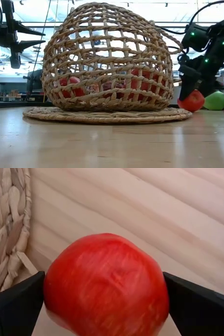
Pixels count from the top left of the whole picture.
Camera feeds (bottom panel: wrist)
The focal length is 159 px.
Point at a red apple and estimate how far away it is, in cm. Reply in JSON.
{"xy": [104, 283], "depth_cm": 7.4}
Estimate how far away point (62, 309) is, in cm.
7.8
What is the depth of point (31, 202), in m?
0.16
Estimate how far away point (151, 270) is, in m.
0.08
